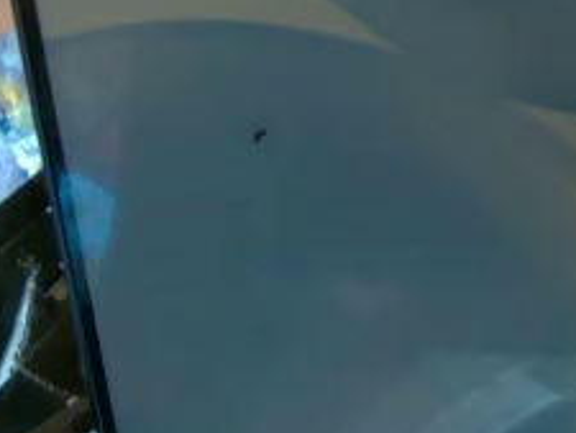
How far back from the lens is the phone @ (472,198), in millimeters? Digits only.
72
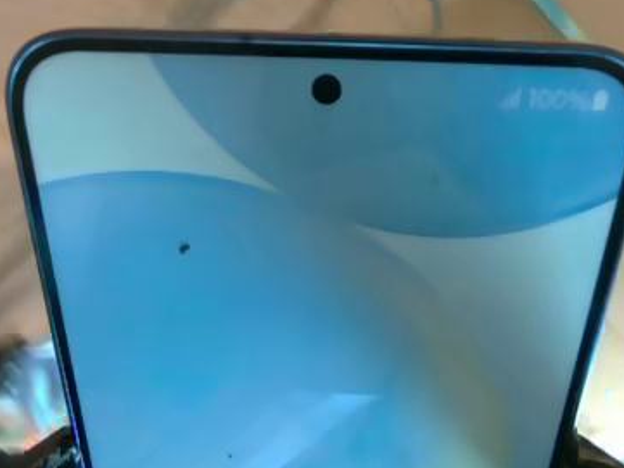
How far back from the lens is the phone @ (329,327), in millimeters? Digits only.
76
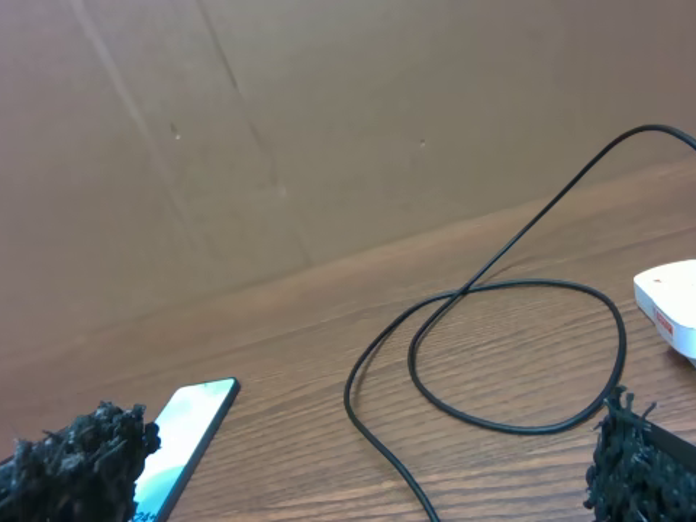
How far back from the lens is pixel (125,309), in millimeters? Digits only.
740
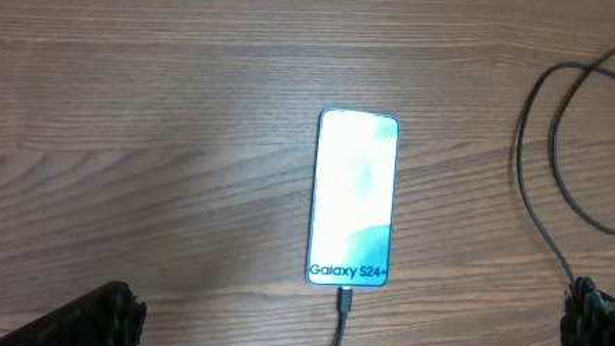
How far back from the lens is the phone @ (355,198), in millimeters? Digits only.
412
